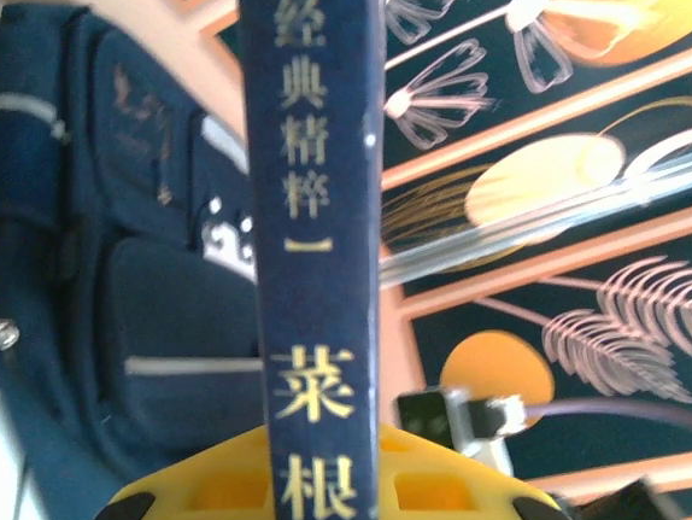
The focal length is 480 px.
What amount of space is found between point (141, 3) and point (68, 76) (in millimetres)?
136

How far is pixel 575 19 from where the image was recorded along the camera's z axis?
1.750 feet

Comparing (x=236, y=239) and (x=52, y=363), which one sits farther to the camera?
(x=236, y=239)

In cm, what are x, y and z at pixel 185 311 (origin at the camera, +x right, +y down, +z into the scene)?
(-12.8, 4.1, 37.5)

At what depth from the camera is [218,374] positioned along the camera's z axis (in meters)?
0.386

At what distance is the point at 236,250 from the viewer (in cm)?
51.1

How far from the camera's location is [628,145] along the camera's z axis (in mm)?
756

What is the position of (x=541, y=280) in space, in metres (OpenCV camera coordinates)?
(0.345, 0.036, 0.852)

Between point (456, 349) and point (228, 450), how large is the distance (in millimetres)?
824

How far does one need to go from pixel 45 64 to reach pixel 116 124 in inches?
2.35

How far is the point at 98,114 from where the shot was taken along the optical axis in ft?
1.138

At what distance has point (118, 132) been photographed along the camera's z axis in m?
0.365

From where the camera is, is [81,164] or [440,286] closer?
[81,164]

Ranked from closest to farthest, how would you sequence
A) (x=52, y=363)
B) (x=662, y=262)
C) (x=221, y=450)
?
(x=221, y=450), (x=52, y=363), (x=662, y=262)

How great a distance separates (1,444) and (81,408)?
47 mm

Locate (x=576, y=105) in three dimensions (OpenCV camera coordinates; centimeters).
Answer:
(31.1, -20.8, 65.3)

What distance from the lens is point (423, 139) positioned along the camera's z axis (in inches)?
26.00

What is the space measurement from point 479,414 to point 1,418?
0.282 m

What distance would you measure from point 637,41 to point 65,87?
60.9cm

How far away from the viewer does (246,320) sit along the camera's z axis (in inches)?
18.26

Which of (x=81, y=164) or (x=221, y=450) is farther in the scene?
(x=81, y=164)

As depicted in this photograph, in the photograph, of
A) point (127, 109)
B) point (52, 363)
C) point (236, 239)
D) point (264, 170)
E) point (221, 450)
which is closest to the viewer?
point (264, 170)

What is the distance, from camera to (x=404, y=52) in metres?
0.532
